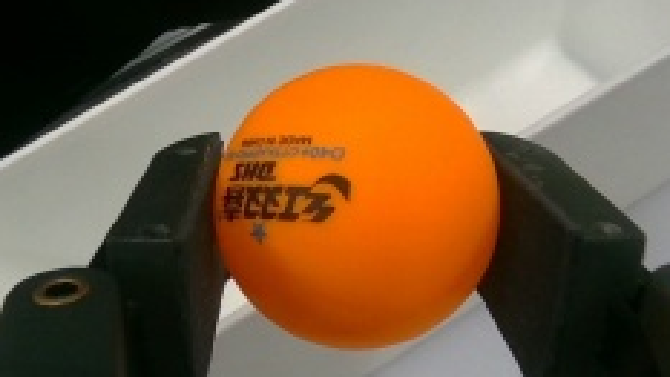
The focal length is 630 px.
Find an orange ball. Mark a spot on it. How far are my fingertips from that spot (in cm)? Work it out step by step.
Where the fingertips would meet: at (353, 234), depth ≈ 11.2 cm
Orange ball: at (358, 188), depth ≈ 7.9 cm
Forward = object depth - fingertip depth = 7.9 - 11.2 = -3.3 cm
Right of the fingertips ≈ -0.2 cm
Down from the fingertips ≈ -0.8 cm
Total distance = sqrt(forward^2 + right^2 + down^2) = sqrt((-3.3)^2 + (-0.2)^2 + (-0.8)^2) = 3.4 cm
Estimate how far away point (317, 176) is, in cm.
8.0
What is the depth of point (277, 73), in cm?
23.0
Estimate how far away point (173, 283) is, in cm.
7.4
